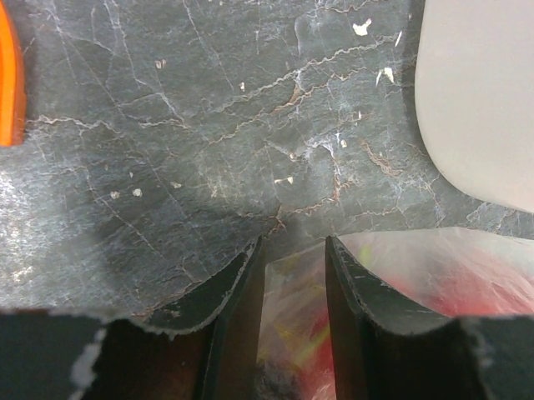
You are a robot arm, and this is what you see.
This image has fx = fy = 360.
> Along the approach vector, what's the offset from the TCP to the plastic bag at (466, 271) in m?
0.018 m
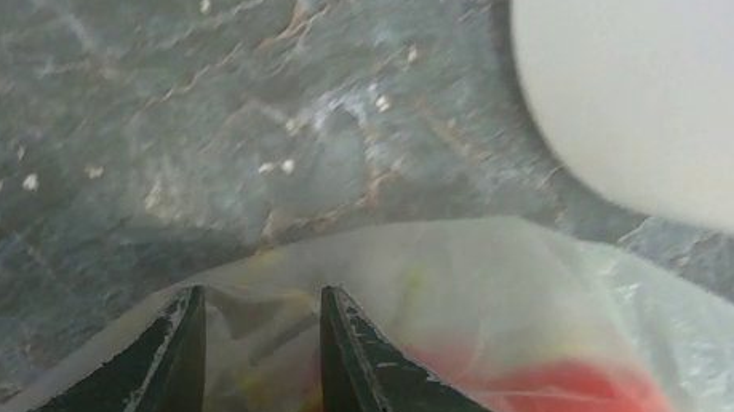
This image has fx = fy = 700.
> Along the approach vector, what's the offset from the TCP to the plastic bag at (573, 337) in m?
0.030 m
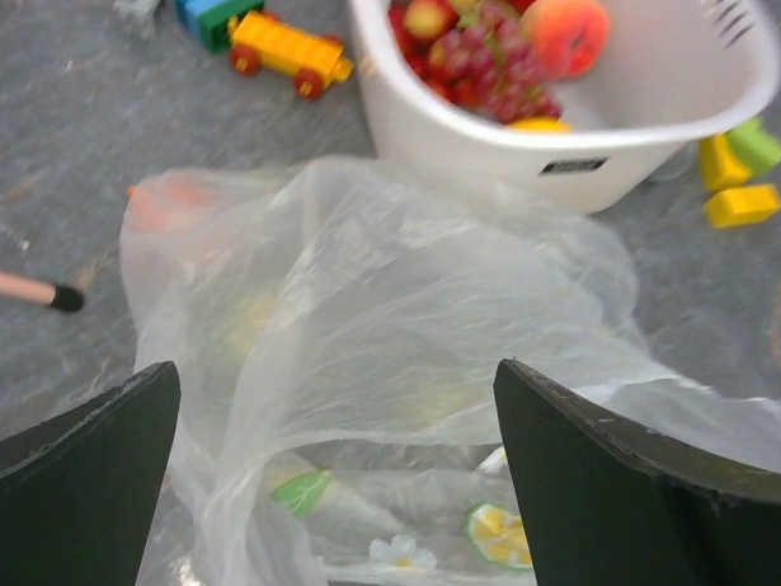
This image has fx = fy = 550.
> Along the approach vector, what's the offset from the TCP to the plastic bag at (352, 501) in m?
0.050 m
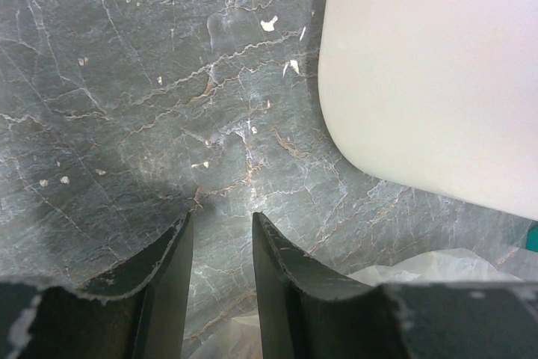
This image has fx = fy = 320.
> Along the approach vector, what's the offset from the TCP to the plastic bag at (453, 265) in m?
0.041 m
